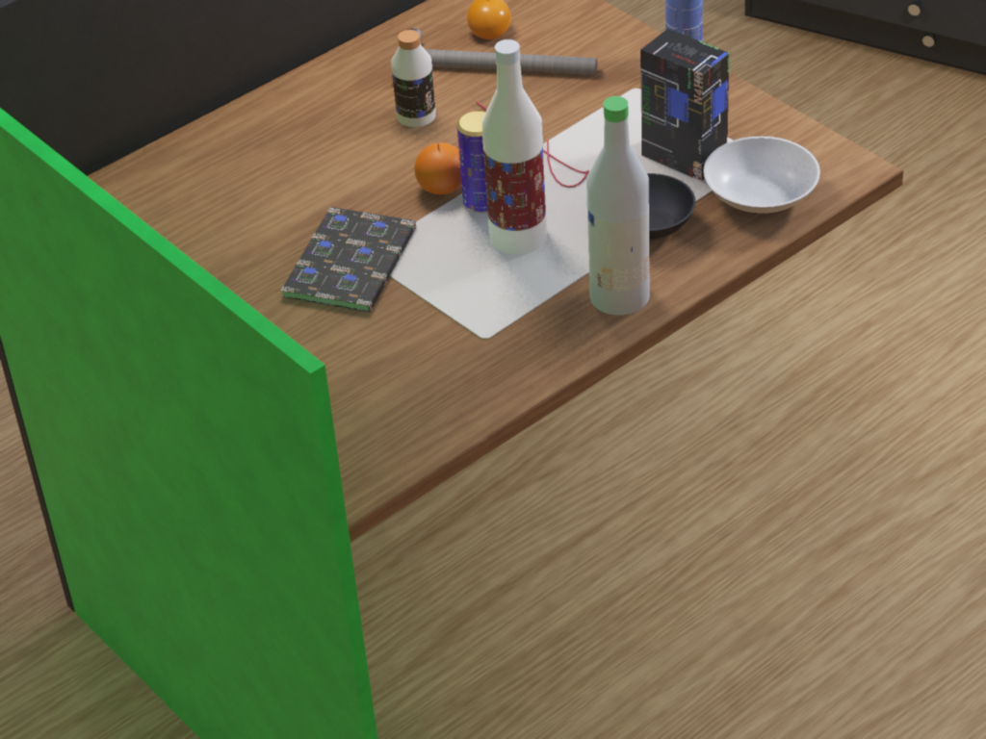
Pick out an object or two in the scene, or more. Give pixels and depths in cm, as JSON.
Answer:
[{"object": "box", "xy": [683, 102], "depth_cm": 295.5}]

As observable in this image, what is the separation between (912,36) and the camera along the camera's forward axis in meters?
4.52

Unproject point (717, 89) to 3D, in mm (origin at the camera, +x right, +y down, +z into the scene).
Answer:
(297, -370, 2950)

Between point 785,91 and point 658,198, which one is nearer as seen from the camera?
point 658,198

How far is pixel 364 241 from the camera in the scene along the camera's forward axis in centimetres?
294.7

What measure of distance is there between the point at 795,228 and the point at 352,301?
0.59m

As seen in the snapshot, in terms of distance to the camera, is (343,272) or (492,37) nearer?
(343,272)

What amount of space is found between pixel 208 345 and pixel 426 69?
2.273 ft

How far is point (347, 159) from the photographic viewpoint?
3104 millimetres

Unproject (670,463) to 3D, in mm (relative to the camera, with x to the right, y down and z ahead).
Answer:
(297, 157, 3740)

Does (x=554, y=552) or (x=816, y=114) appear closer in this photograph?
(x=554, y=552)

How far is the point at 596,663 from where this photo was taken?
3430 mm

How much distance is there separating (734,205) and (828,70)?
5.577 feet

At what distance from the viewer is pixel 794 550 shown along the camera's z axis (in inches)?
140.93

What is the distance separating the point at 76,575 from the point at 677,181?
1.16 metres

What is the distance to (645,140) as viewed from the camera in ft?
10.00

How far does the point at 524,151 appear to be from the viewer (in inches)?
110.93

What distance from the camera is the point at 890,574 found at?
139.02 inches
